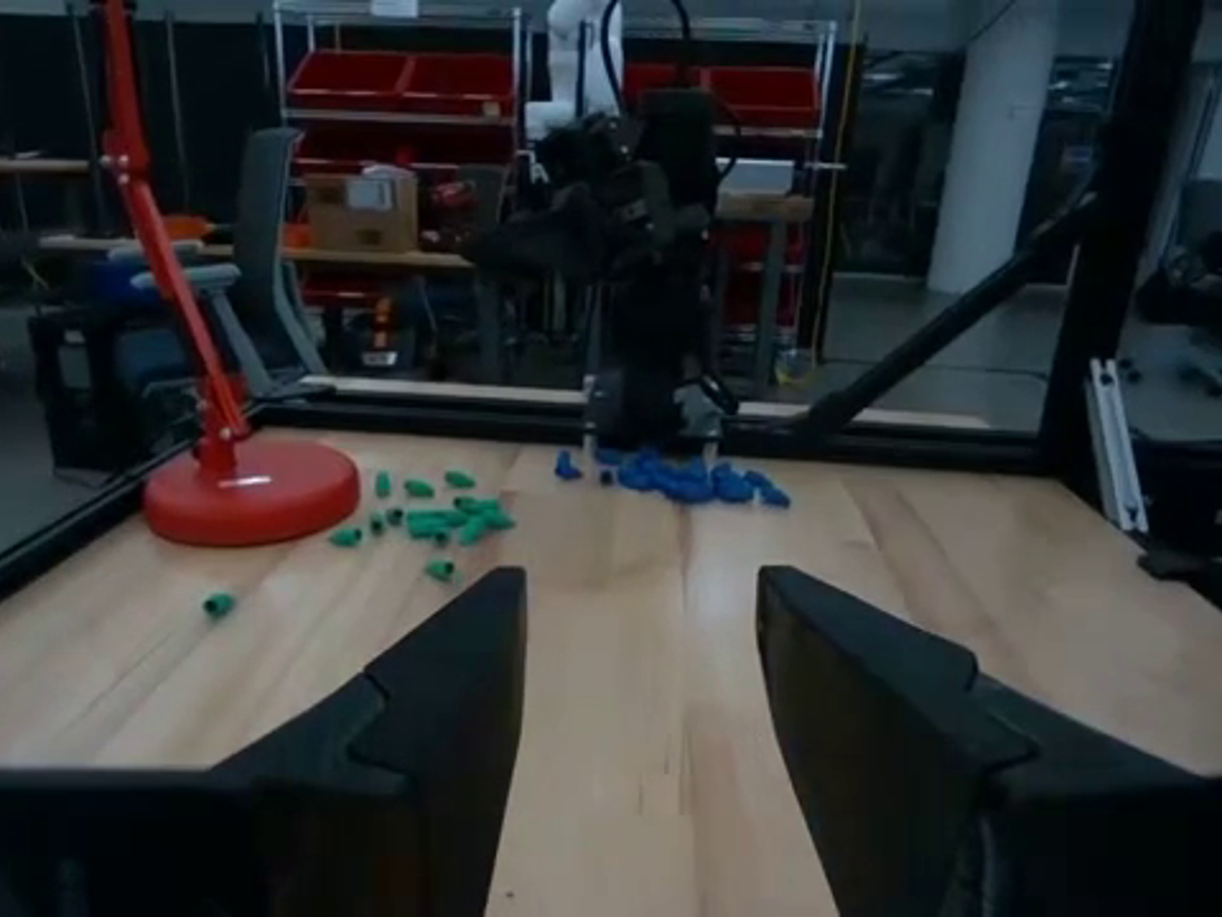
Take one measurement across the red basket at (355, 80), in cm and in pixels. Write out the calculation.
Real size: about 61.2 cm
Edge pixels: (291, 81), (408, 81)
Apparent size = 408 - 291 = 117 px
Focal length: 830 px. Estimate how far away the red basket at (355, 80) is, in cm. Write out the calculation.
Depth = focal length * real size / apparent size = 830 * 61.2 / 117 = 434.2 cm
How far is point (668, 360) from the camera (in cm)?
73.1
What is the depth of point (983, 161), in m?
4.633
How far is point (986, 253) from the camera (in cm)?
476.1
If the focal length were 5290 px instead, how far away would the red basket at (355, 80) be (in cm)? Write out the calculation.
Depth = focal length * real size / apparent size = 5290 * 61.2 / 117 = 2767.1 cm
